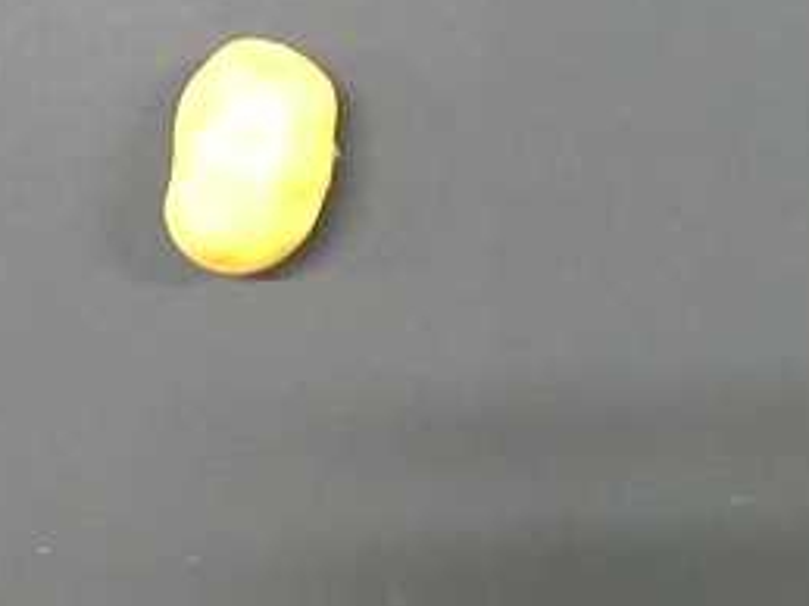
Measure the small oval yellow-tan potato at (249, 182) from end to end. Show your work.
True span ~ 9.2 cm
Edge pixels: (239, 272), (267, 43)
Span in the image = sqrt((267 - 239)**2 + (272 - 43)**2) = 231 px
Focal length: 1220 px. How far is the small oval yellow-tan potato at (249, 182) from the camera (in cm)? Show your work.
Distance = focal length * true span / span in the image = 1220 * 9.2 / 231 = 48.6 cm
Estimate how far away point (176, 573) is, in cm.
54.8
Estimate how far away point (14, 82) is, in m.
0.519
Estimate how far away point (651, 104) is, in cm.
51.0
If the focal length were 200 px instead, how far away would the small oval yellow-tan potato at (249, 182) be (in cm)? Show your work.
Distance = focal length * true span / span in the image = 200 * 9.2 / 231 = 8.0 cm
